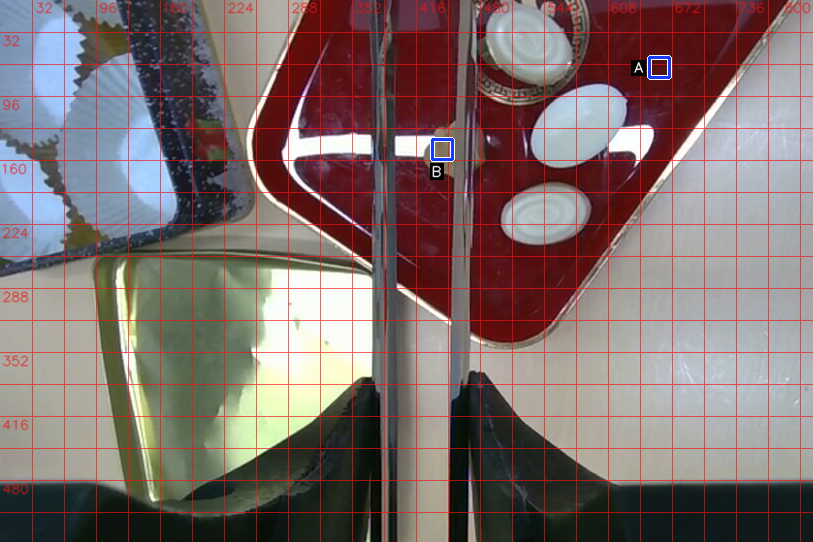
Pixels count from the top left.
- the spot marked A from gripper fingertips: 16.7 centimeters
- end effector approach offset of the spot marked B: 12.5 centimeters
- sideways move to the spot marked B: 0.6 centimeters right
